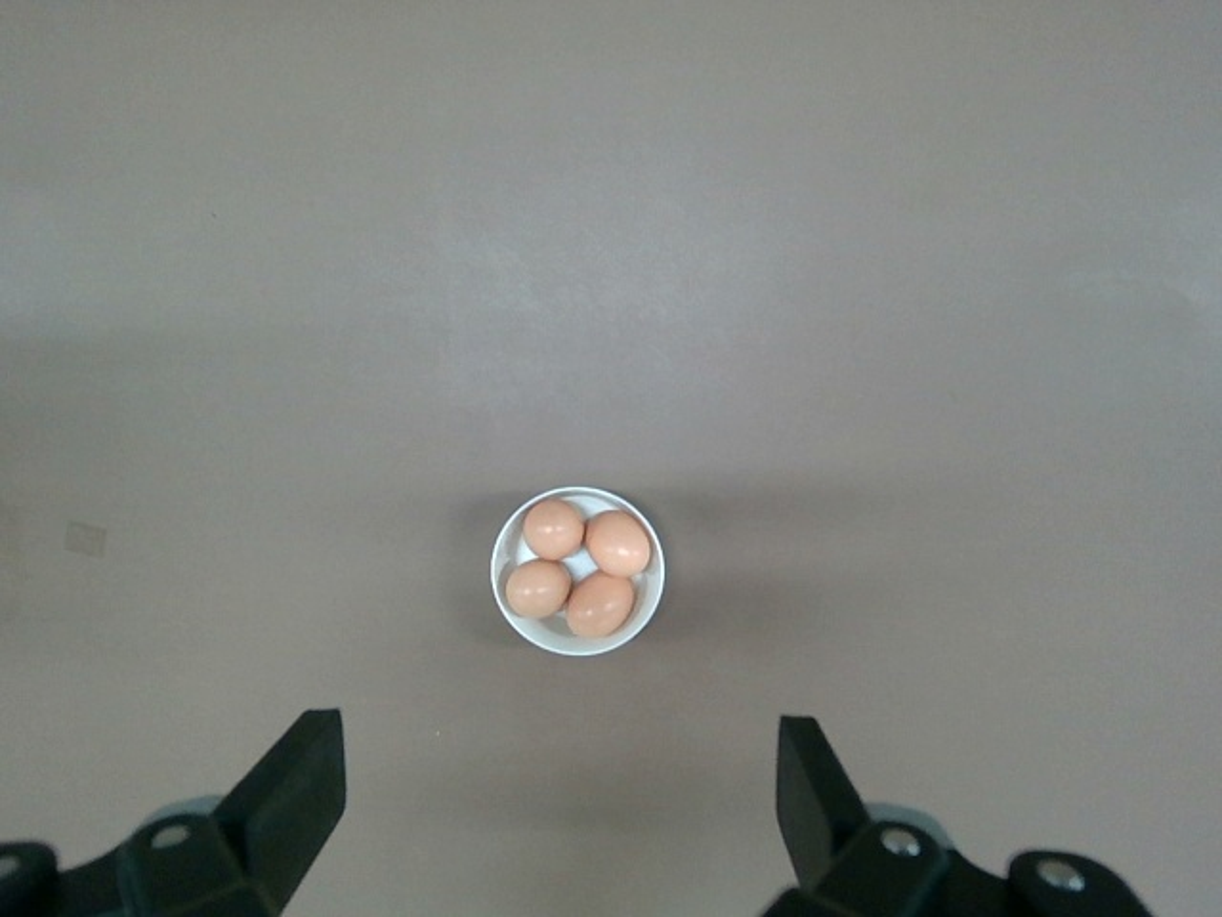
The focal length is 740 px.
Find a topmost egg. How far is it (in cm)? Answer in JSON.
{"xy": [554, 526], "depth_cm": 50.0}
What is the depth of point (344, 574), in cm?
55.7
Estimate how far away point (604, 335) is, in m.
0.536
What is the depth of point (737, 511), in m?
0.551
